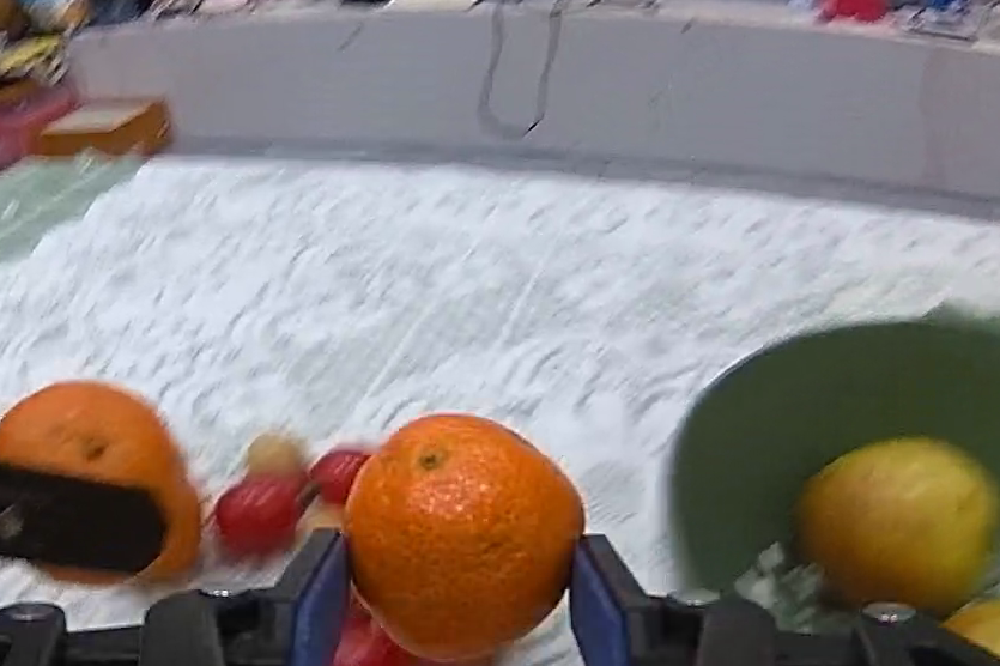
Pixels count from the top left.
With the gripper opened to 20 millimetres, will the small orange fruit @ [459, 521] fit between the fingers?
no

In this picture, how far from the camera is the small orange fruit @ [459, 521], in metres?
0.135 metres

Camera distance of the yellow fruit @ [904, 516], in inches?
9.7 inches

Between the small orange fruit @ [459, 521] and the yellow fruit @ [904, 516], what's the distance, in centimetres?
17.8 centimetres

